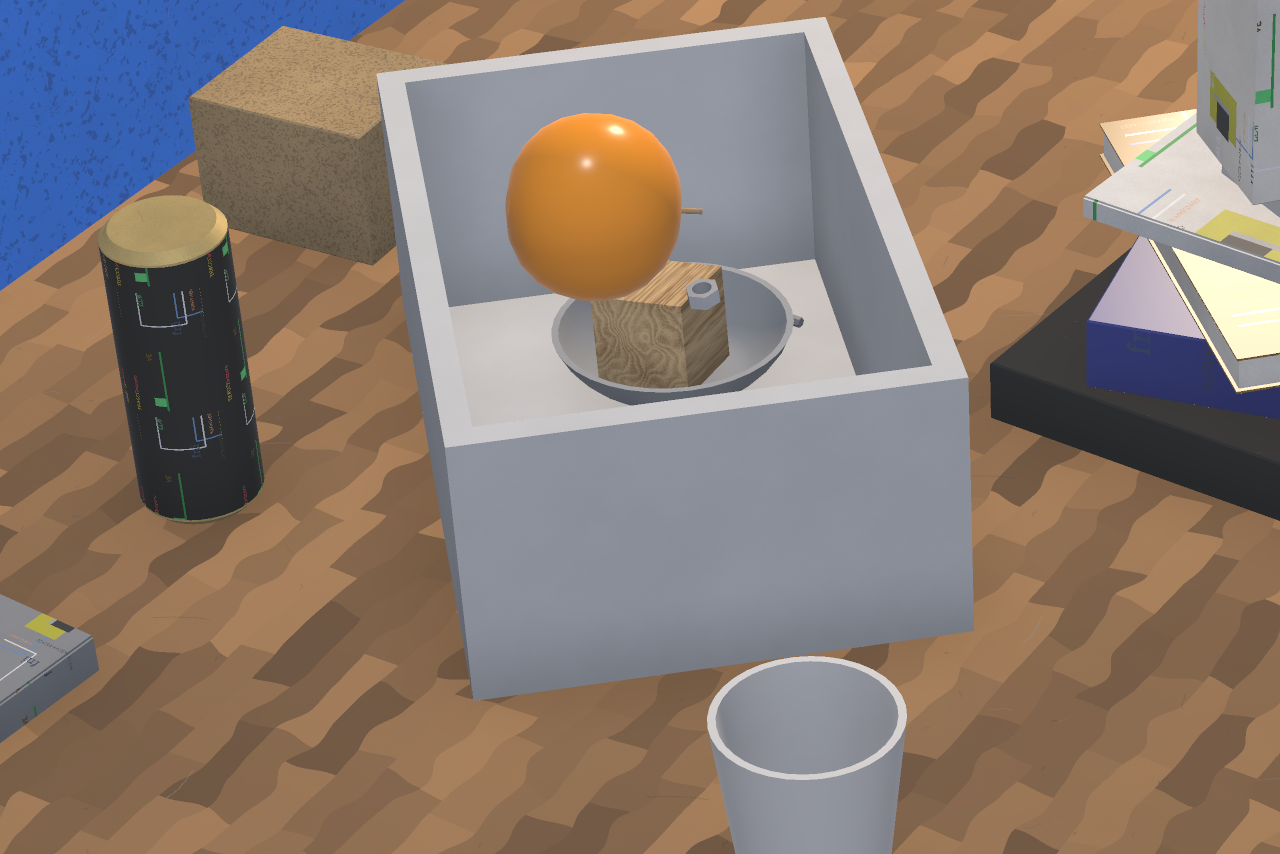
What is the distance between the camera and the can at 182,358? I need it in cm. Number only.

160

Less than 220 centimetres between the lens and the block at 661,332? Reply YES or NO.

YES

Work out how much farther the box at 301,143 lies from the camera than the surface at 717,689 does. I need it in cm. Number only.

26

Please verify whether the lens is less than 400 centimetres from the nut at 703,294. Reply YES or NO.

YES

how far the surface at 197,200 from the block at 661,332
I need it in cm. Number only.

21

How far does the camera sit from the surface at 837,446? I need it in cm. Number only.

149

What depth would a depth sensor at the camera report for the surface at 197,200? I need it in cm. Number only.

160

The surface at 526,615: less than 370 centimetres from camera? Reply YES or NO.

YES

